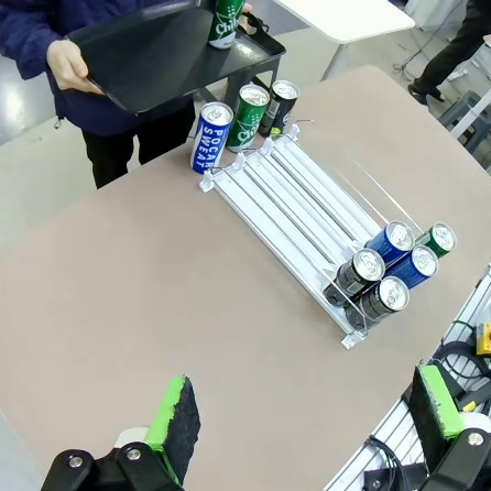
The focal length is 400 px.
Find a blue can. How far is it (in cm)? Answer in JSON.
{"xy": [216, 115], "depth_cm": 59.4}
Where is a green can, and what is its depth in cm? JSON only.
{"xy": [253, 104], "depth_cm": 62.4}
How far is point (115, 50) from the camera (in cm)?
63.1
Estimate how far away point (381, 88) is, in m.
0.984
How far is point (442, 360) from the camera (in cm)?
85.8
